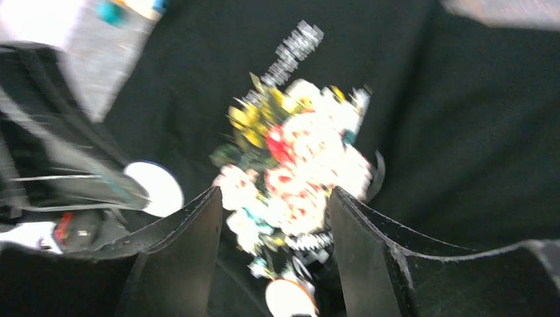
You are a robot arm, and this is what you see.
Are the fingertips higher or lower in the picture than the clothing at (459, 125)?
lower
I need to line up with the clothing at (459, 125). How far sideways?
right 15.4 cm
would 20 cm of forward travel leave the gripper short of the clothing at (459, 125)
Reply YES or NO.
NO
